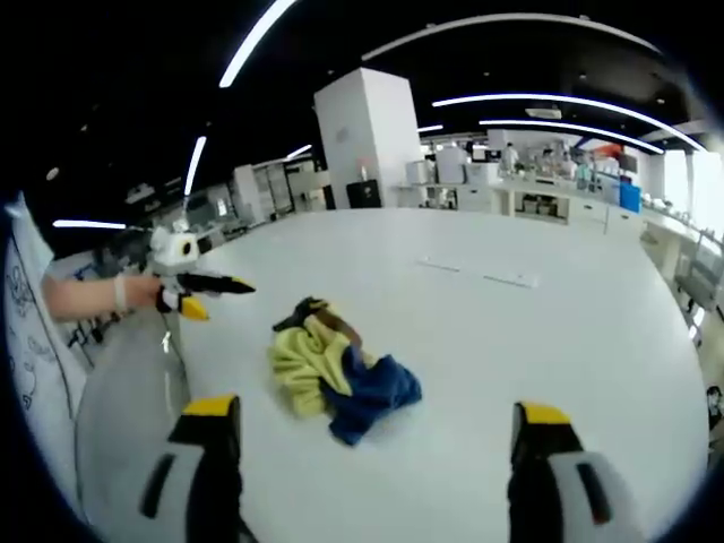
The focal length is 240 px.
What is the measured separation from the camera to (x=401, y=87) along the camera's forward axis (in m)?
2.508

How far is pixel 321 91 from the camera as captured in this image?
8.420 feet

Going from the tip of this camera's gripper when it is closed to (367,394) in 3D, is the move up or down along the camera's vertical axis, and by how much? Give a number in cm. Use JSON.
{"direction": "down", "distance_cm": 5.3}

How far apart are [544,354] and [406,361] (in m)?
0.202

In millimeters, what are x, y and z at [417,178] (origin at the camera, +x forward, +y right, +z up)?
(2569, 536, 1327)

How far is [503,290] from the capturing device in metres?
0.420

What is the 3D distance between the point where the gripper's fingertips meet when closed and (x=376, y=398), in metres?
0.114

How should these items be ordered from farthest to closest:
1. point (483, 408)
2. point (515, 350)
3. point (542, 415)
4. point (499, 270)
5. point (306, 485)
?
point (499, 270) → point (515, 350) → point (483, 408) → point (306, 485) → point (542, 415)

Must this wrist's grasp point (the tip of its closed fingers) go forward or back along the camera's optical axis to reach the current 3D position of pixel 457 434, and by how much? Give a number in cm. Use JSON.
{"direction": "forward", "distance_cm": 7.3}

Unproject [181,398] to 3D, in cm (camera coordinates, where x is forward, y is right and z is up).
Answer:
(28.9, -34.0, -19.4)

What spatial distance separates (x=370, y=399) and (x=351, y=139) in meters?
3.337

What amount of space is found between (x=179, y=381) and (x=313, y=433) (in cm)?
32.3

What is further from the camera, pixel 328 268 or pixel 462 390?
pixel 328 268

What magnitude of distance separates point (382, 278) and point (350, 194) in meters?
2.681

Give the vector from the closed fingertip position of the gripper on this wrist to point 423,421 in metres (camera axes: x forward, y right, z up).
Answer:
(0.099, 0.044, -0.087)

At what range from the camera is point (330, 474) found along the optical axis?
7.35 inches

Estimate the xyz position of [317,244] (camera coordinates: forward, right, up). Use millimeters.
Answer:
(901, -216, 176)

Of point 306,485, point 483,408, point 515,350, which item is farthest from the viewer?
point 515,350

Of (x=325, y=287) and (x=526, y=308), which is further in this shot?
(x=325, y=287)

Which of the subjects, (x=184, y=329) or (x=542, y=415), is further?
(x=184, y=329)

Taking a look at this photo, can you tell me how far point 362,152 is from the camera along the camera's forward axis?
2758 mm

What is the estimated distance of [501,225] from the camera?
777mm

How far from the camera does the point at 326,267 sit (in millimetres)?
673

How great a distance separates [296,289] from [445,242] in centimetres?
45.2

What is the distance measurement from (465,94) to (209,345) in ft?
18.825

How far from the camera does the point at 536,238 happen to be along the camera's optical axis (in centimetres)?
63.1

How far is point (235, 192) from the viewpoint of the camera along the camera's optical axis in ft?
16.519
